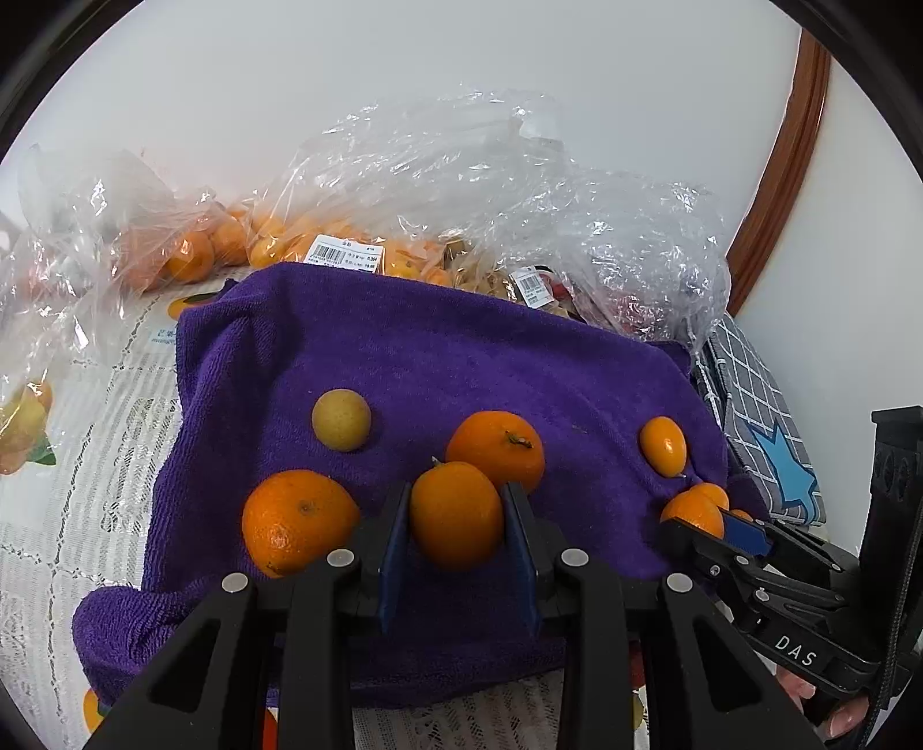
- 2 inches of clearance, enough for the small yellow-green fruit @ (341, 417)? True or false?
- True.
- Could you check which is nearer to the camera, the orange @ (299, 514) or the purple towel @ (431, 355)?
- The orange.
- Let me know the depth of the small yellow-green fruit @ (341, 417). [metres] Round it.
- About 0.14 metres.
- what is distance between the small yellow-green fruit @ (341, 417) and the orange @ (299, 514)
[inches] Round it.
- About 2 inches.
